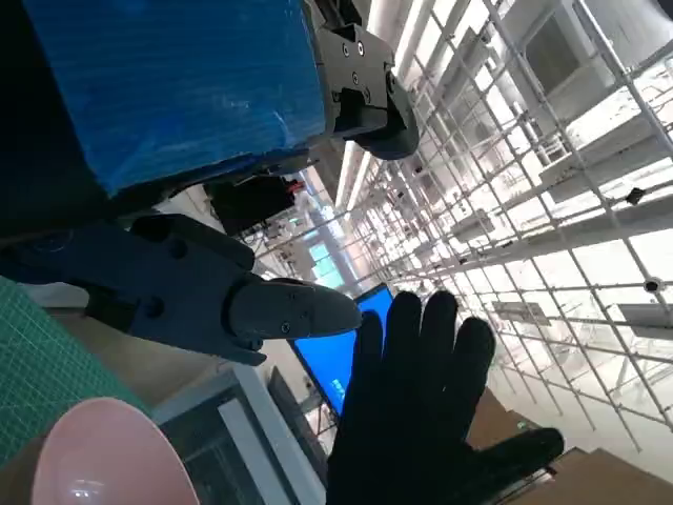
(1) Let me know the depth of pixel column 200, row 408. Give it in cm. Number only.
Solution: 110.0
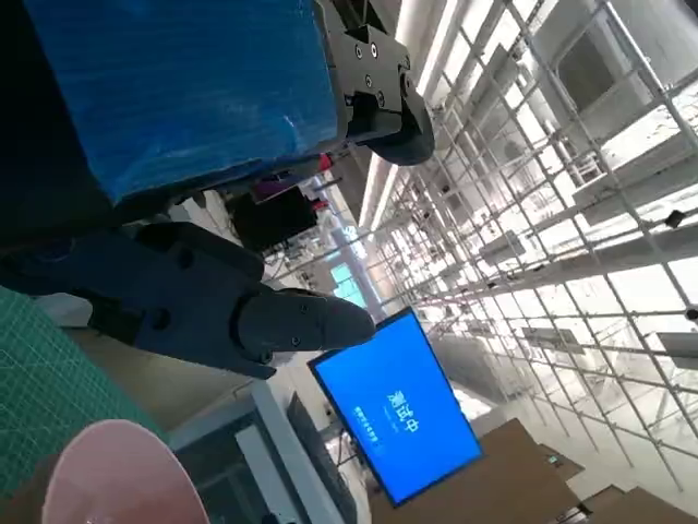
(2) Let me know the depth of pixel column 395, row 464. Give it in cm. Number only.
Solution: 119.5
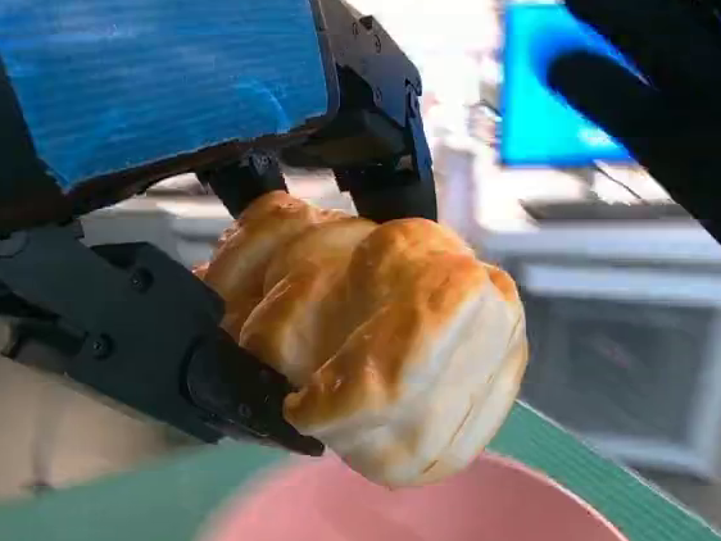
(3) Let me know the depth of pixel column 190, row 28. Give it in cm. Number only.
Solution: 5.9
